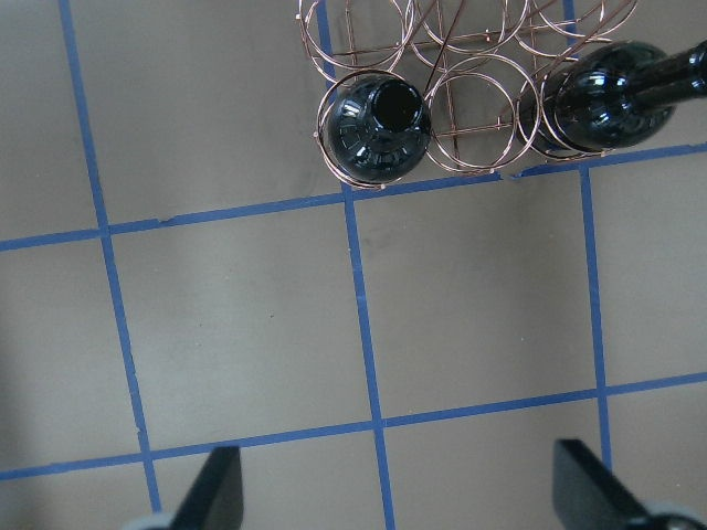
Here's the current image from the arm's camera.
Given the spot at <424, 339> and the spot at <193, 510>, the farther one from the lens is the spot at <424, 339>.
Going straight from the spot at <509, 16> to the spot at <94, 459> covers 61.9 cm.
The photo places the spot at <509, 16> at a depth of 49.2 cm.
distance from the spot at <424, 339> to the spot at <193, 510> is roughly 43.2 cm
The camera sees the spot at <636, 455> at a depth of 54.9 cm.
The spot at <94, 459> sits 53.7 cm from the camera.
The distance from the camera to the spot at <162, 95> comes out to 49.5 cm.
